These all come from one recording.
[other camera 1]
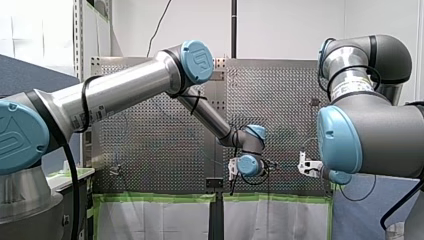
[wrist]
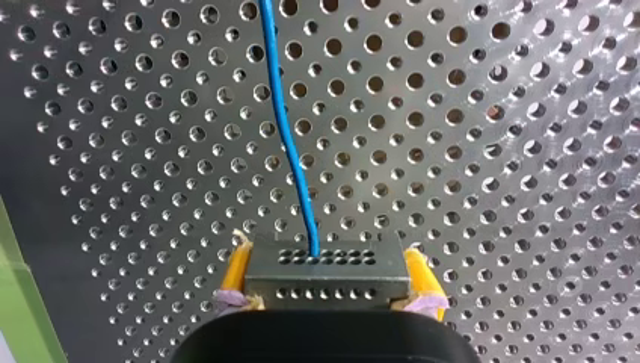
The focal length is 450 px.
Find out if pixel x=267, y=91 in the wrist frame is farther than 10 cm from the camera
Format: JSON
{"estimate": true}
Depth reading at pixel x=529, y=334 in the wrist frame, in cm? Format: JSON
{"estimate_cm": 30.0}
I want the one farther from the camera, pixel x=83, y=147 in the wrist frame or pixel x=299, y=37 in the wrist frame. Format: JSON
{"estimate": "pixel x=83, y=147 in the wrist frame"}
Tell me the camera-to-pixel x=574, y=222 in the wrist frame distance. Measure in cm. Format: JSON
{"estimate_cm": 25.9}
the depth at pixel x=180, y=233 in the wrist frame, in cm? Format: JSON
{"estimate_cm": 28.5}
